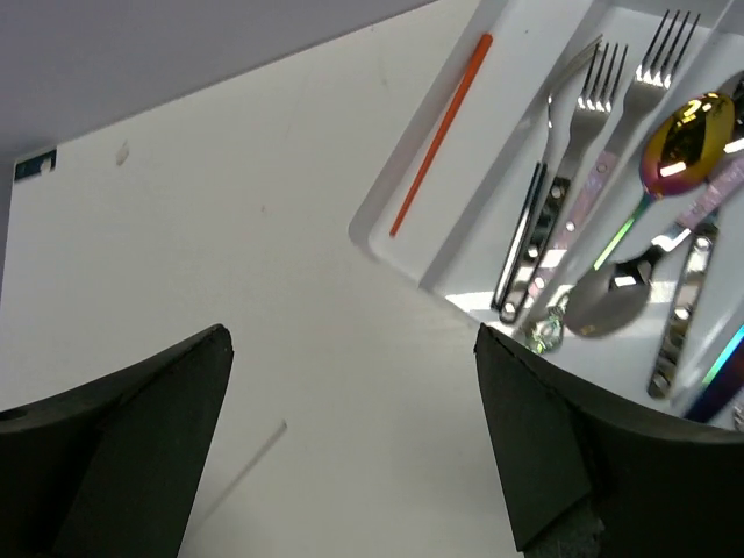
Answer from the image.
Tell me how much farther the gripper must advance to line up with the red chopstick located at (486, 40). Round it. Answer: 13 inches
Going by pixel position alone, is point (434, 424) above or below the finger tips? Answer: below
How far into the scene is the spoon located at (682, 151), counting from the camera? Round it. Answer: 11 inches
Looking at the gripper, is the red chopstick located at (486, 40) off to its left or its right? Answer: right
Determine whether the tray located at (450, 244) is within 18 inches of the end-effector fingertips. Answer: yes
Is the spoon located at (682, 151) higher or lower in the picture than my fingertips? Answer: higher
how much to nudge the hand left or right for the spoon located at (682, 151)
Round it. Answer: 8 inches to the right
